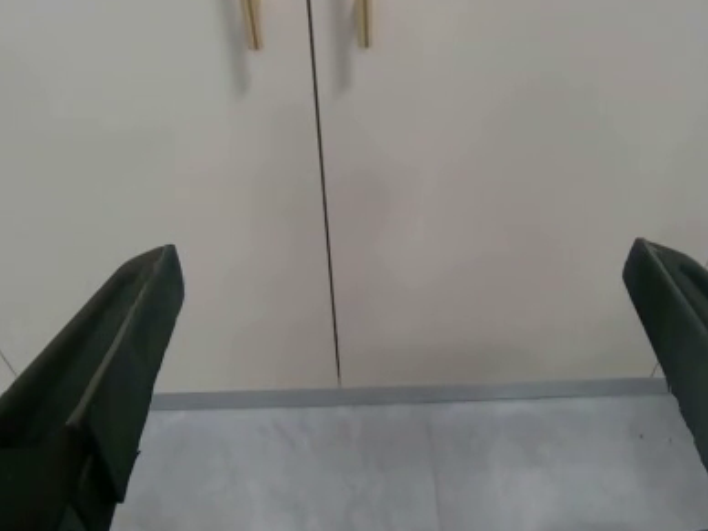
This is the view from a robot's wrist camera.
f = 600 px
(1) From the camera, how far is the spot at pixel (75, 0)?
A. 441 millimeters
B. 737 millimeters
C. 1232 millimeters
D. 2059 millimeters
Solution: A.
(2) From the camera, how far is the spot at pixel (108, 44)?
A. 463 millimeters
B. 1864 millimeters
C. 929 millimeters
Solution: A.
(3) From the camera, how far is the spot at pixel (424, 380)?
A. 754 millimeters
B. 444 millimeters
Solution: A.
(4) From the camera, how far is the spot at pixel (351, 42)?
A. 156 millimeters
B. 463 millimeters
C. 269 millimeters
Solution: B.
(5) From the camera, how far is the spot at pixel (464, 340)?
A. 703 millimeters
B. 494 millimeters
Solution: A.
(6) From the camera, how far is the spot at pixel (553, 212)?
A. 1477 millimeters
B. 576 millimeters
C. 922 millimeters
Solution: B.
